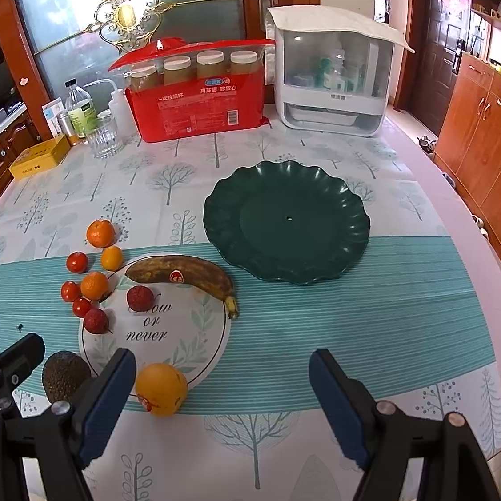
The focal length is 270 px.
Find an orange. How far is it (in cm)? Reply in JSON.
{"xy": [94, 286], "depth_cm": 32.8}
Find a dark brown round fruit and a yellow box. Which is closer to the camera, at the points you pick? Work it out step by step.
Dark brown round fruit: pixel (141, 298), depth ≈ 32.0 cm
Yellow box: pixel (47, 154), depth ≈ 55.2 cm
Comparison: 32.0 < 55.2
Closer: dark brown round fruit
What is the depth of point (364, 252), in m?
0.352
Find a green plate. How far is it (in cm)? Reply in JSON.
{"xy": [289, 222], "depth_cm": 38.2}
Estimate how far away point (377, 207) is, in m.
0.396
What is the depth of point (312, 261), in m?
0.339
